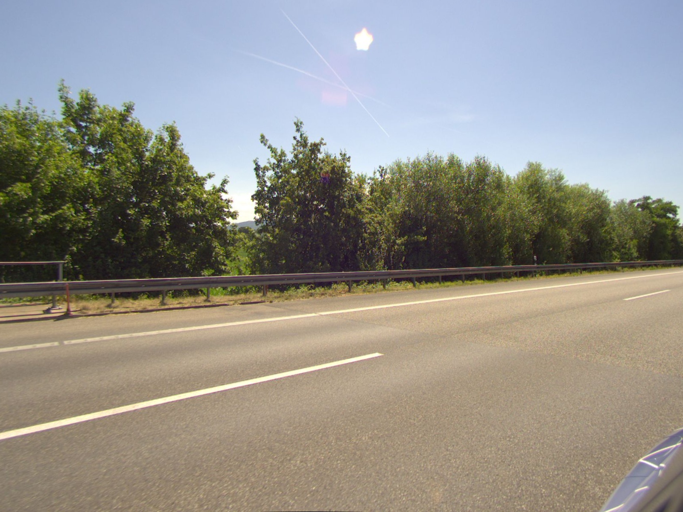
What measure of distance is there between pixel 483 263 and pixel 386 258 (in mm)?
7849

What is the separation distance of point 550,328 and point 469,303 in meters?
4.10

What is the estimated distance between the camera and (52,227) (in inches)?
536

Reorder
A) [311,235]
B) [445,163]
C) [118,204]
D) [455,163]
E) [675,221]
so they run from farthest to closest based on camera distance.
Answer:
1. [675,221]
2. [455,163]
3. [445,163]
4. [311,235]
5. [118,204]

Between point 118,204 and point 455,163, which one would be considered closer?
point 118,204

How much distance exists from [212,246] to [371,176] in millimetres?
13362

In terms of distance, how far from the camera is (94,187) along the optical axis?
14.7m

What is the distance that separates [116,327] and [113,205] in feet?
24.2

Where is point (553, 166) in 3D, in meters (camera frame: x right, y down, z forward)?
(18.39, -7.51, 38.15)

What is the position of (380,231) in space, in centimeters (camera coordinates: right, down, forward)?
(193, -118, 2144)

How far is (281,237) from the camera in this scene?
63.0 ft

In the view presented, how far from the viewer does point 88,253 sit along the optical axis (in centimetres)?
1351

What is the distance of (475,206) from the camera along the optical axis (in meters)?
25.5

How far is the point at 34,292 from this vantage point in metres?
9.25

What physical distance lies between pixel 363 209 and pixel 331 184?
6.61 ft

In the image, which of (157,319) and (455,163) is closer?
(157,319)

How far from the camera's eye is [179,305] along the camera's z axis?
11184mm

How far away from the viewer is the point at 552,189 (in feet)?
114

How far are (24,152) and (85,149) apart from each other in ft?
17.0

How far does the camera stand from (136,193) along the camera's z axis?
15.7 metres

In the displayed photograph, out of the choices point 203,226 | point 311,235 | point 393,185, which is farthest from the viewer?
point 393,185

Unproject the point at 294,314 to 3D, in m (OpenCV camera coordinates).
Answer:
(-1.15, 1.37, 10.28)

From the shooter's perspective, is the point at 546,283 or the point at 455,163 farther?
the point at 455,163
